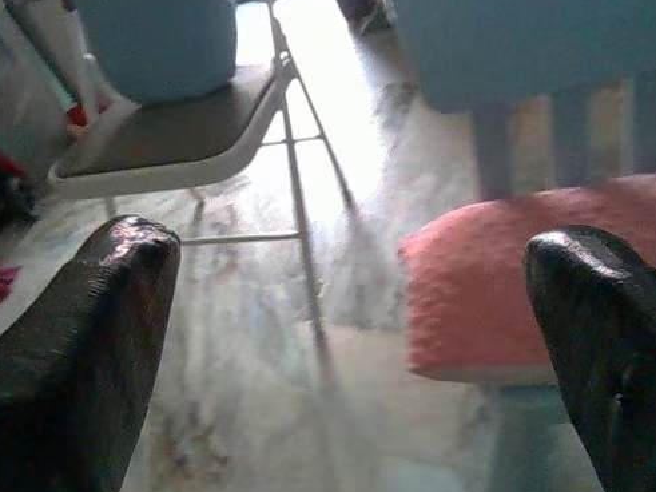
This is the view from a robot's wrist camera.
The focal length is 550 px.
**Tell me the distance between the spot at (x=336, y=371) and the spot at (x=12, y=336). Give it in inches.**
36.3 inches

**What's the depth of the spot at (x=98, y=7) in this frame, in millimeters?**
882 millimeters

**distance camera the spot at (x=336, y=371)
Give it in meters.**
0.962 meters

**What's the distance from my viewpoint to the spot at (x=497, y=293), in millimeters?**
554 millimeters

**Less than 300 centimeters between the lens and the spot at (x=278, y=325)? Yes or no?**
Yes

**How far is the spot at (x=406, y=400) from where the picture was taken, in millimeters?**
896 millimeters

